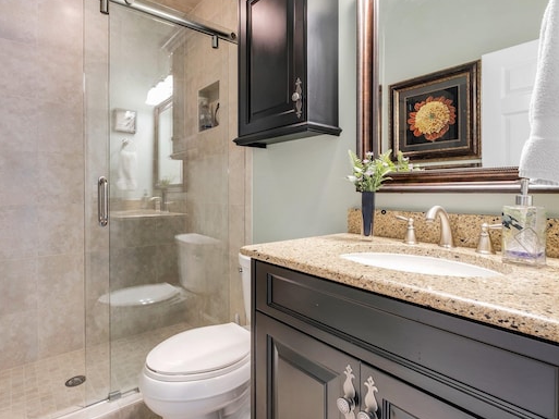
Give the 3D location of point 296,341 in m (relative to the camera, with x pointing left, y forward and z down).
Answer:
(-0.04, 0.83, 0.34)

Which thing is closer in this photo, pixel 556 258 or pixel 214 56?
pixel 556 258

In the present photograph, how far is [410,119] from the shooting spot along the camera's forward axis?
3.91 feet

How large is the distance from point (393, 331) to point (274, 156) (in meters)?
1.23

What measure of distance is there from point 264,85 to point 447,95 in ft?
2.42

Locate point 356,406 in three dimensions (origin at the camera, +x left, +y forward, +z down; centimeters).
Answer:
(-16, 69, 41)

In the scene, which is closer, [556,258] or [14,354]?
[556,258]

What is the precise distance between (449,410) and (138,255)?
5.30 feet

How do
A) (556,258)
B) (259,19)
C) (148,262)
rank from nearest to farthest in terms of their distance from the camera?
(556,258)
(259,19)
(148,262)

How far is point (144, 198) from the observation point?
1.74m

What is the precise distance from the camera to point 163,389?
1140 mm

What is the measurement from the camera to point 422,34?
3.82ft

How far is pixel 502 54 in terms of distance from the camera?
38.9 inches

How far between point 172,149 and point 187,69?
1.64 feet

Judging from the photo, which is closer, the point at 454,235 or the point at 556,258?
the point at 556,258

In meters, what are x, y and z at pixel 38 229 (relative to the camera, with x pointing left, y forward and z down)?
(1.56, 1.93, 0.13)

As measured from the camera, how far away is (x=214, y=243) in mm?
2035

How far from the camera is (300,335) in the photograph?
82 cm

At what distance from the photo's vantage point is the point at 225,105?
78.3 inches

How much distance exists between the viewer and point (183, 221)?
195 centimetres

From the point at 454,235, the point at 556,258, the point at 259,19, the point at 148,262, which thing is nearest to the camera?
the point at 556,258

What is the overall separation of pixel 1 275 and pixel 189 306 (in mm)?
1160

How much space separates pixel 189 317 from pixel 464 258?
1.63m
